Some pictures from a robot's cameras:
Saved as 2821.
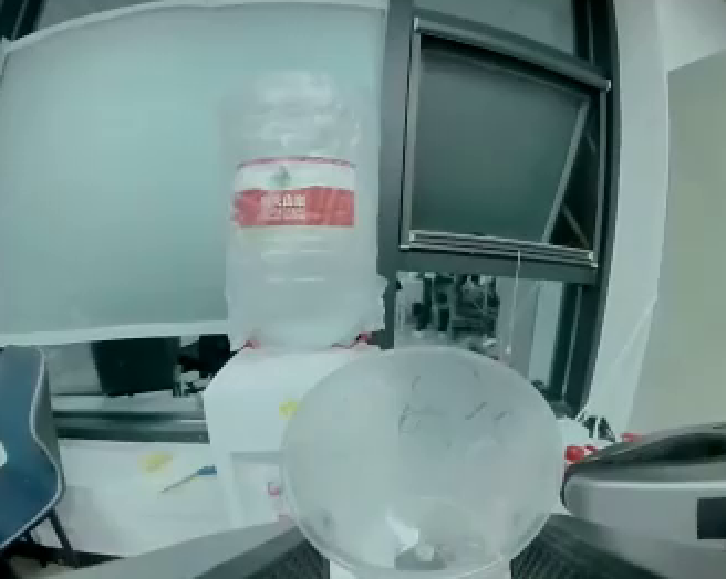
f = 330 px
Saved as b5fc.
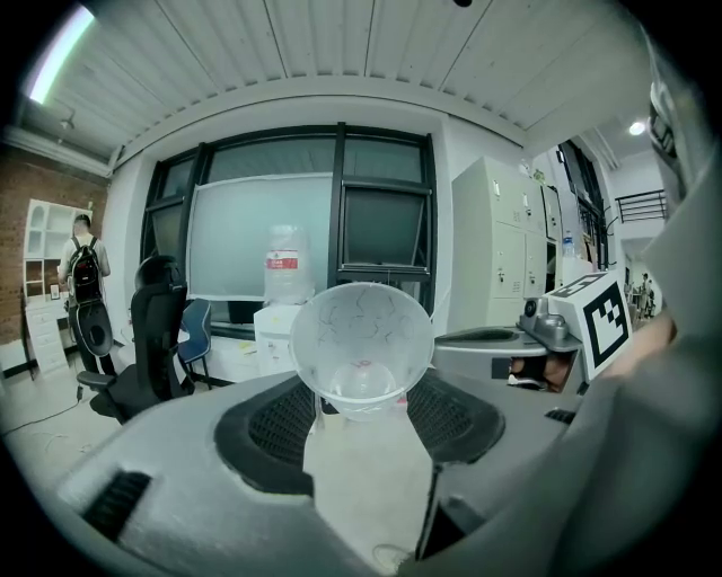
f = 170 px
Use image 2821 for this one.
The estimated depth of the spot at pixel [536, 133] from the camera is 129cm.
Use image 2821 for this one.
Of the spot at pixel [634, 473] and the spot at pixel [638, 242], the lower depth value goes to the spot at pixel [634, 473].
